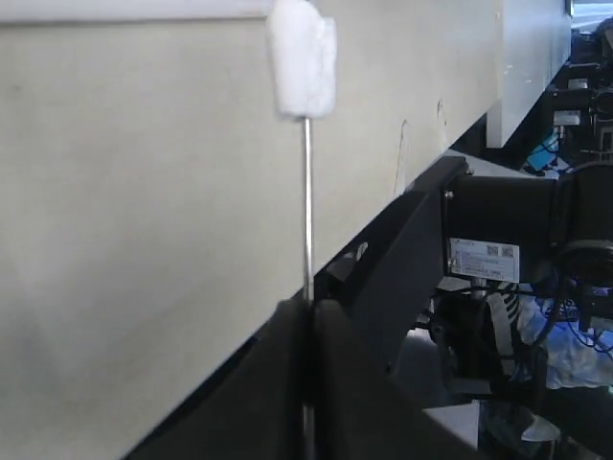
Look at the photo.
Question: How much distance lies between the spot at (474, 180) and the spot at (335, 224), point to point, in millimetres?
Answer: 193 millimeters

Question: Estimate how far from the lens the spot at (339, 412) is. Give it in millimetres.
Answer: 70 millimeters

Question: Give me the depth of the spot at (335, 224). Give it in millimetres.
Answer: 307 millimeters

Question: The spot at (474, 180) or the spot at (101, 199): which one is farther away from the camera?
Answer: the spot at (474, 180)

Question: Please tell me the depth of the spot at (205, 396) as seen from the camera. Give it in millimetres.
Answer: 212 millimeters

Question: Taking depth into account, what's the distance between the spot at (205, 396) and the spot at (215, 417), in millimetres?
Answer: 157 millimeters

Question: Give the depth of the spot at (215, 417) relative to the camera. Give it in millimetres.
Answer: 68 millimeters

